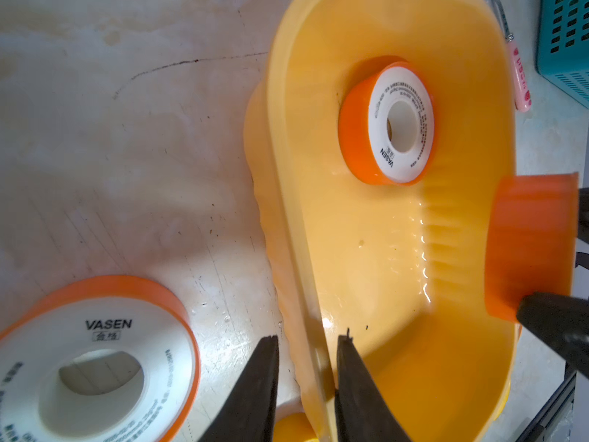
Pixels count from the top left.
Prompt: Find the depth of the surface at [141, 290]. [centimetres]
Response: Looks like 10.4 centimetres.

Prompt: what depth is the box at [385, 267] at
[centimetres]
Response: Approximately 18.8 centimetres.

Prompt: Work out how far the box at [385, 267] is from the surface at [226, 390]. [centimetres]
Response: About 13.0 centimetres apart.

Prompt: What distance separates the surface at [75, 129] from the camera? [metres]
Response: That's 0.098 metres.

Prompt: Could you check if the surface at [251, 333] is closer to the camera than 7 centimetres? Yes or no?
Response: no

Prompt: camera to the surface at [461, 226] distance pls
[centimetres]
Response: 18.1 centimetres.

